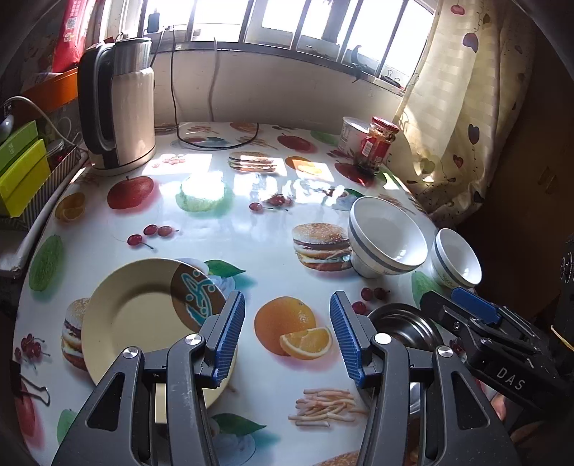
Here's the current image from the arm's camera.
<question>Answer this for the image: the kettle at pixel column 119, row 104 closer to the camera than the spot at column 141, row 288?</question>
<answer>No.</answer>
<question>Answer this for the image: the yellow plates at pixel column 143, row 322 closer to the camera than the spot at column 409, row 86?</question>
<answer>Yes.</answer>
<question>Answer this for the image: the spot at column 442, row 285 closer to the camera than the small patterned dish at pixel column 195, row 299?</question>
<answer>No.</answer>
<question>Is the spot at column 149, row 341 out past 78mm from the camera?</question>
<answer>Yes.</answer>
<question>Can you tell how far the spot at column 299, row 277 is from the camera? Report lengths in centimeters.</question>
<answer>Roughly 25.2cm from the viewpoint.</answer>
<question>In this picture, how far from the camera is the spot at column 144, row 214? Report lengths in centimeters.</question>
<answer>Roughly 25.6cm from the viewpoint.</answer>
